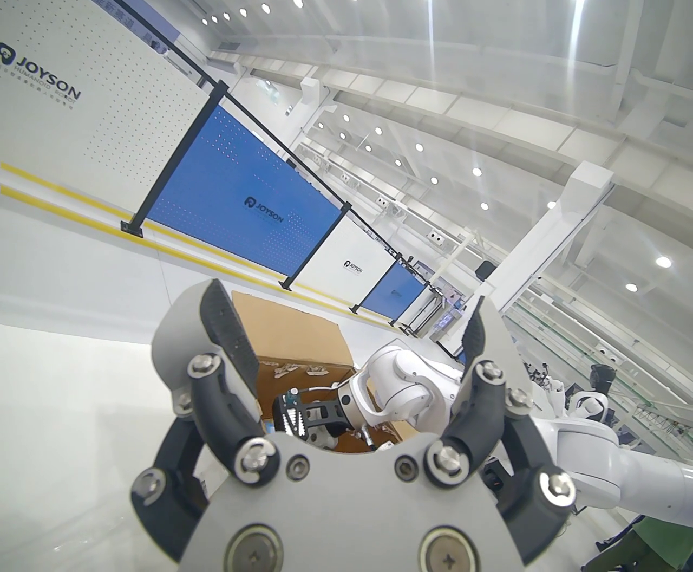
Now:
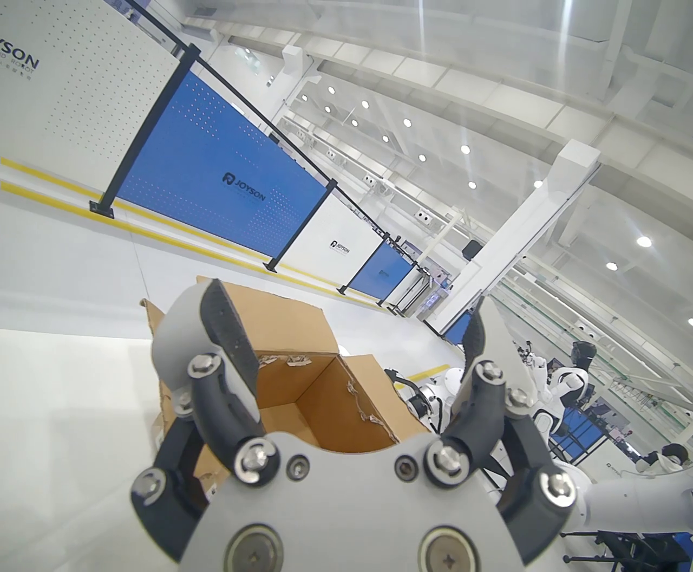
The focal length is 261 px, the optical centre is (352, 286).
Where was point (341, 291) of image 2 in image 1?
[353, 310]
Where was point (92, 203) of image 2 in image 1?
[123, 224]
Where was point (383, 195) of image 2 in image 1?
[396, 216]
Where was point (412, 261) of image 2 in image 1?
[424, 281]
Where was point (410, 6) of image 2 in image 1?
[421, 38]
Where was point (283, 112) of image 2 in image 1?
[300, 139]
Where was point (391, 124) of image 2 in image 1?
[403, 149]
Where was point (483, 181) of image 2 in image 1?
[495, 202]
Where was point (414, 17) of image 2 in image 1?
[426, 49]
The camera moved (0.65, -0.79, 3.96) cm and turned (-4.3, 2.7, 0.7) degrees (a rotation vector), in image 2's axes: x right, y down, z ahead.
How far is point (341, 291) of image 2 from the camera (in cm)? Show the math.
In image 1: (353, 310)
Lens distortion: small
Without the rotation = (353, 310) rotated by (4.3, -2.7, -0.7) degrees = (341, 290)
Disparity in y = 290 − 291 = -1 px, too small to triangulate
Depth by eye ≈ 392.2 cm
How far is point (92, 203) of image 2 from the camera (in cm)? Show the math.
In image 1: (123, 224)
Lens distortion: too large to triangulate
Depth by eye ≈ 157.6 cm
